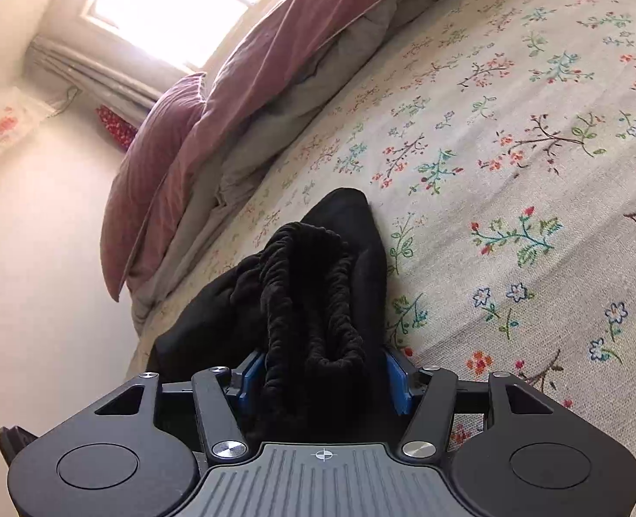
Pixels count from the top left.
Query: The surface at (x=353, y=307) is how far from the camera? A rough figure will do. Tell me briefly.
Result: 5 in from the camera.
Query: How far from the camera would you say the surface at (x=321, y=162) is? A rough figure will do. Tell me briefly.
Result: I'd estimate 14 in.
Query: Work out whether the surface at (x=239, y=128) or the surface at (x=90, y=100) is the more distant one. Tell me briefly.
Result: Farther: the surface at (x=90, y=100)
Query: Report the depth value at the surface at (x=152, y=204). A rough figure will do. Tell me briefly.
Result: Approximately 28 in.
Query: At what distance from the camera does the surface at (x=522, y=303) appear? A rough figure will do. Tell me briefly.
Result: Somewhere near 4 in.
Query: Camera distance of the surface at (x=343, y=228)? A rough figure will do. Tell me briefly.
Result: Depth: 8 in.
